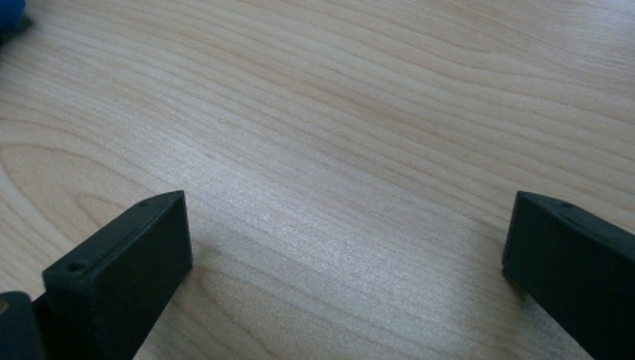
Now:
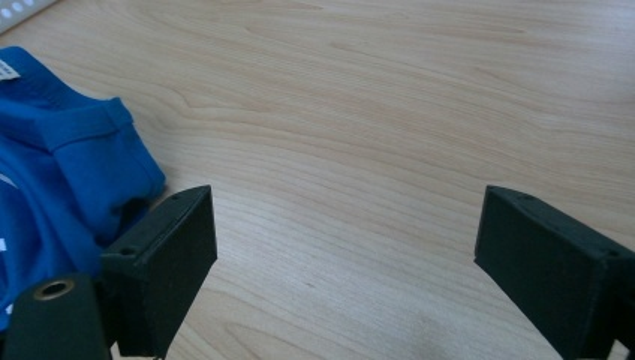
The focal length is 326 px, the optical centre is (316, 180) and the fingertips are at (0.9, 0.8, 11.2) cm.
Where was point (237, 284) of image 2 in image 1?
[105, 146]
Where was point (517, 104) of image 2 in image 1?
out of view
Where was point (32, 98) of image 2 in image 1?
out of view
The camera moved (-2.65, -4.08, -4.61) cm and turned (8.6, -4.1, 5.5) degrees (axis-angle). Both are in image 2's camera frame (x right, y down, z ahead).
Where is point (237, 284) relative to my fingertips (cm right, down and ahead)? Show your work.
Same point in image 1: (105, 146)
Lens distortion: small
Without the rotation = (105, 146) rotated by (-8.6, 4.1, -5.5) degrees = (137, 214)
Disparity in x = 137 − 237 = -100 px
Pixels from centre = 137 − 316 = -179 px
Depth = (focal length × move right − pixels from centre × move ahead) / disparity = (326 × (-2.65) − (-179) × (-4.61)) / (-100) = (-863.9 − 825.19) / (-100) = -1689.09 / (-100) = 16.9 cm
Right of the camera = (x − centre x) × depth / focal length = (237 − 316) × 16.9 / 326 = -4.1 cm
Down from the camera = (y − centre y) × depth / focal length = (284 − 180) × 16.9 / 326 = 5.4 cm
From the fingertips = (right, down, depth) − fingertips = (-4.1, 5.4, 16.9) − (0.9, 0.8, 11.2) = (-5.0, 4.6, 5.7) cm
Is that point where the fingertips would close? no
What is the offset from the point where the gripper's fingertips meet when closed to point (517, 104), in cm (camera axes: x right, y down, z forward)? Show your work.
Same point in image 1: out of view, so can't triangulate
Depth by eye ≈ 21.1 cm
Right of the camera ≈ 13.2 cm
Down from the camera ≈ -5.0 cm
From the fingertips = (right, down, depth) − fingertips = (13.2, -5.0, 21.1) − (0.9, 0.8, 11.2) = (12.3, -5.8, 9.9) cm
Is that point where the fingertips would close? no
